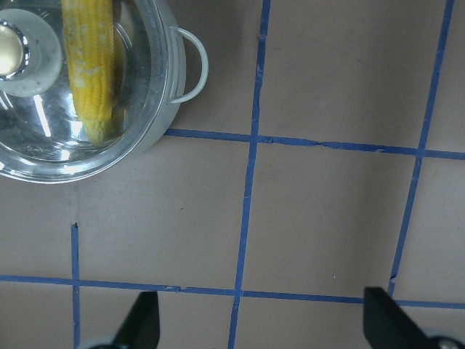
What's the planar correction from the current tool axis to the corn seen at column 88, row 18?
left by 159 mm / up by 194 mm

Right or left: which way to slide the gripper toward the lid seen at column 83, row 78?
left

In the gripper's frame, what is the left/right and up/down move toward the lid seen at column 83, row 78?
left by 170 mm / up by 136 mm

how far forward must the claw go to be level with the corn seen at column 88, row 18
around 201 mm

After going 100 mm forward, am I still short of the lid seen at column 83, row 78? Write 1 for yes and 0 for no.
1

